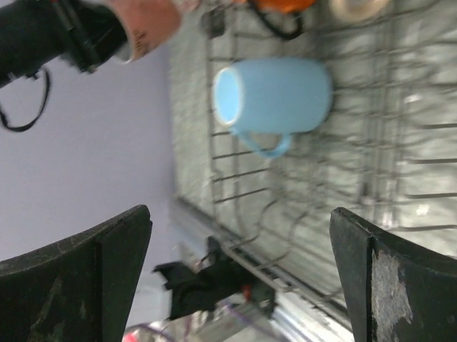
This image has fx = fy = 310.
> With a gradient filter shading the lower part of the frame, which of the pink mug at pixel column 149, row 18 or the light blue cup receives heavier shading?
the light blue cup
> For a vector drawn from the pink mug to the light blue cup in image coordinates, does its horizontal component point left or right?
right
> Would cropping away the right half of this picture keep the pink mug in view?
yes
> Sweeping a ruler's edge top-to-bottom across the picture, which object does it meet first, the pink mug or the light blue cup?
the pink mug
